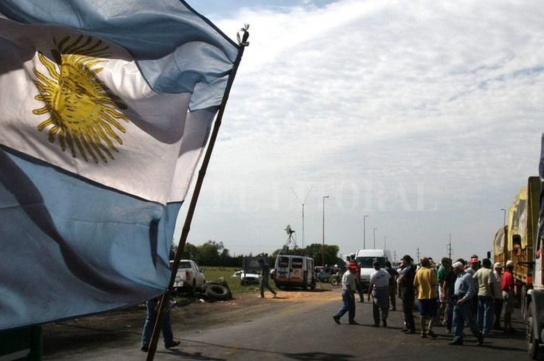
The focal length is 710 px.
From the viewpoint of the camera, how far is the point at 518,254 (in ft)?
59.0

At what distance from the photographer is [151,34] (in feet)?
14.9

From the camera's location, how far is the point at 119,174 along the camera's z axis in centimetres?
441

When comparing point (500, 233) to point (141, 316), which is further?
point (500, 233)

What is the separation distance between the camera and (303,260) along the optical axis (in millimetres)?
47493

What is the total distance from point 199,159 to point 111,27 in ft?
3.67

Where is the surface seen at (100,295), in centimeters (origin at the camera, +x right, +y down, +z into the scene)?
(-93, 63, 392)

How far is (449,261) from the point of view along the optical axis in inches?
739

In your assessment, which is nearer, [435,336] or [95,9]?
[95,9]

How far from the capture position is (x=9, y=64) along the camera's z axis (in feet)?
12.7

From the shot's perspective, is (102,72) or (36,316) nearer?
(36,316)

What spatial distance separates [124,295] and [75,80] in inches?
50.6

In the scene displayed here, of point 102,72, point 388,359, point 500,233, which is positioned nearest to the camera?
point 102,72

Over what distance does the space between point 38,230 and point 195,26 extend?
1.78 m

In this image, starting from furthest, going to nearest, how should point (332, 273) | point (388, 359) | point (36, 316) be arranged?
point (332, 273)
point (388, 359)
point (36, 316)

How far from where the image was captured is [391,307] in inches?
1079

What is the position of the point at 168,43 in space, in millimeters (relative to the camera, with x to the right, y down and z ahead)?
(-666, -886, 4671)

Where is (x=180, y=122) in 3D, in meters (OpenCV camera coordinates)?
(-0.62, -0.40, 4.90)

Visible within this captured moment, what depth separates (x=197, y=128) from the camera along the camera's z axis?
16.5 ft

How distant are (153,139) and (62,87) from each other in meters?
0.75

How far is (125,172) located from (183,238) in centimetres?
54

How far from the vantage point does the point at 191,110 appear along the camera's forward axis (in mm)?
5015

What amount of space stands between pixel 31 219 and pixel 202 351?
9.99 m
